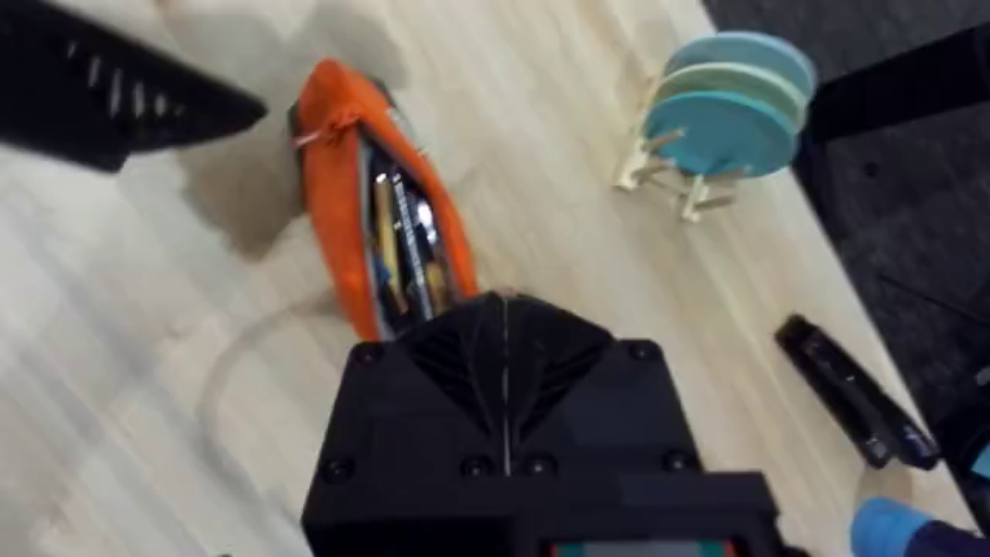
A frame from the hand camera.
### Give me a length estimate for the black stapler seen at (x=851, y=393). Roughly is fine. Tell me briefly.
It comes to about 0.17 m.

